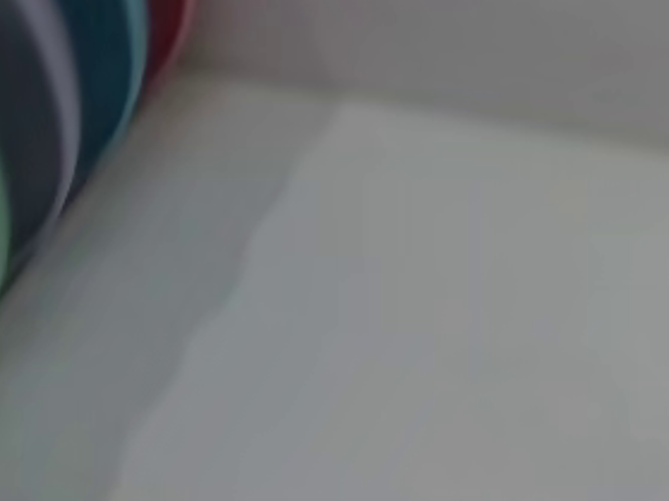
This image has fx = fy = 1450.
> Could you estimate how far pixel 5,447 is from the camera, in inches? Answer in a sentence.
The range from the camera to pixel 5,447 is 16.2 in.
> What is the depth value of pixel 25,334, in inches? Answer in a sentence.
The range from the camera to pixel 25,334 is 17.3 in.
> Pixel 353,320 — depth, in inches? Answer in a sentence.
From where the picture was taken, pixel 353,320 is about 16.4 in away.
